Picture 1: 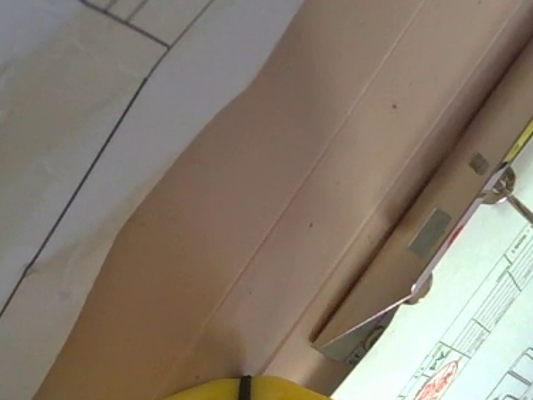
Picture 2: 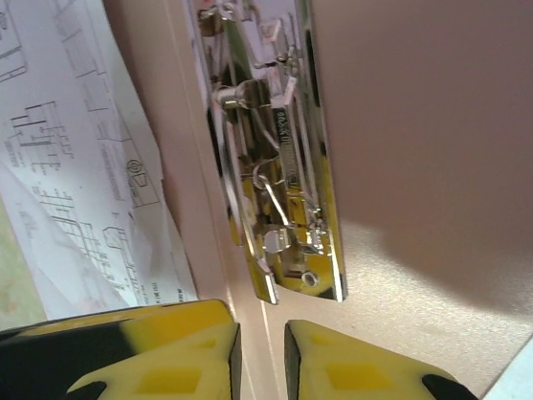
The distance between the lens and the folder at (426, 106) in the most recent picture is 3.4 inches.
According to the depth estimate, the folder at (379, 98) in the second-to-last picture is 3.1 inches from the camera.
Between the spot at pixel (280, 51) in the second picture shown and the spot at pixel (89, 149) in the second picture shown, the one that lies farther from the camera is the spot at pixel (89, 149) in the second picture shown.
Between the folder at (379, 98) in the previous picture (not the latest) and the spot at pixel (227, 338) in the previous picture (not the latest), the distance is 1.6 inches.
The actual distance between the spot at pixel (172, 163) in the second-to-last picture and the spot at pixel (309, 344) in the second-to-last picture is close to 2.1 inches.
